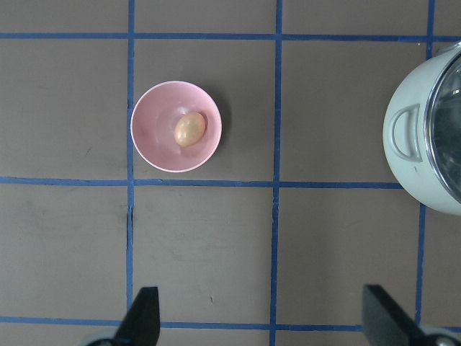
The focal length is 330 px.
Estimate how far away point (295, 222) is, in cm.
54.5
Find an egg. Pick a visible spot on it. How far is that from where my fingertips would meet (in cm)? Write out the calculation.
Where the fingertips would meet: at (258, 293), depth ~ 16.0 cm
Egg: at (189, 129), depth ~ 51.1 cm
Forward = object depth - fingertip depth = 51.1 - 16.0 = 35.1 cm
Right of the fingertips ~ -7.9 cm
Down from the fingertips ~ -12.5 cm
Distance = sqrt(forward**2 + right**2 + down**2) = sqrt(35.1**2 + (-7.9)**2 + (-12.5)**2) = 38.1 cm
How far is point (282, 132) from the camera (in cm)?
54.1
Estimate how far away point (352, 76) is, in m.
0.535
